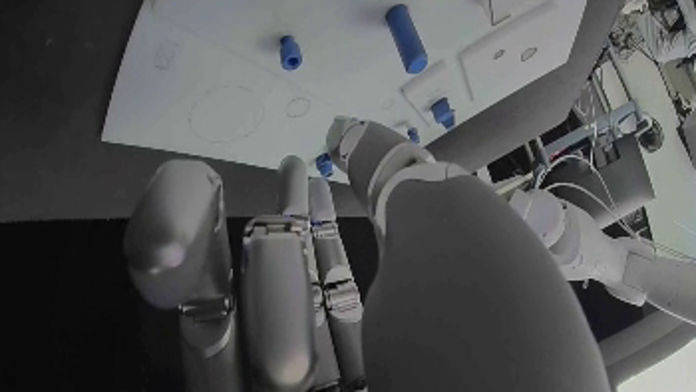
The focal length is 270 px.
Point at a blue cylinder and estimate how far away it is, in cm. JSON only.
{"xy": [400, 22], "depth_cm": 14.6}
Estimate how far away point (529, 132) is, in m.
0.618
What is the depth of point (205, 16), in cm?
9.5
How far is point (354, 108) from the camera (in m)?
0.250
